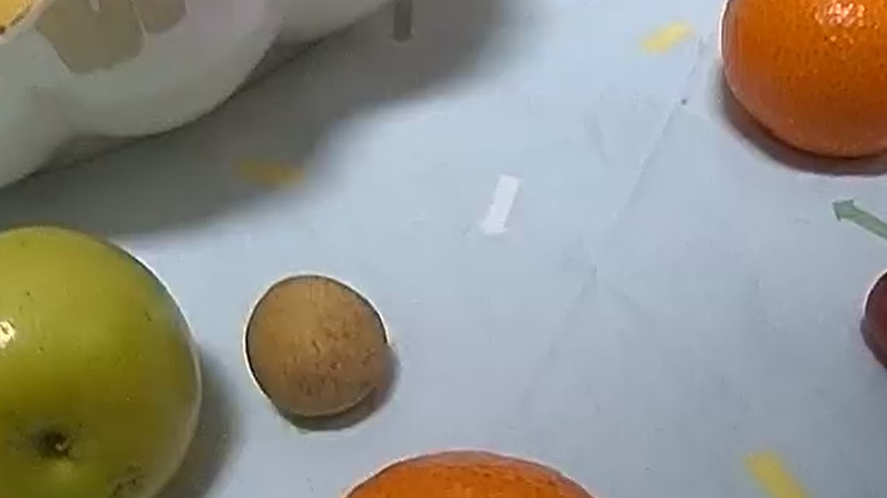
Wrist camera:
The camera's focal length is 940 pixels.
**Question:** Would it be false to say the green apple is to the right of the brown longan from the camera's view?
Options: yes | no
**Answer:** yes

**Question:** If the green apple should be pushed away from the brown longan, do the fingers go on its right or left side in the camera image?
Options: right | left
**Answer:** right

